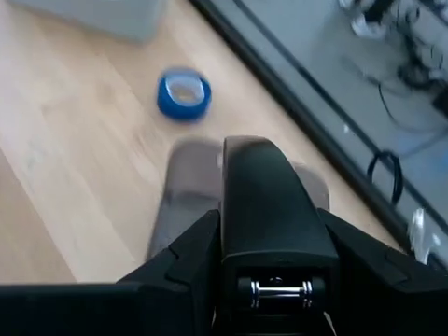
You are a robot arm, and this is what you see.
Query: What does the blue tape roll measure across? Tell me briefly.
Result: Around 0.06 m, I'd say.
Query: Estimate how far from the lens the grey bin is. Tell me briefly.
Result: Looks like 0.35 m.
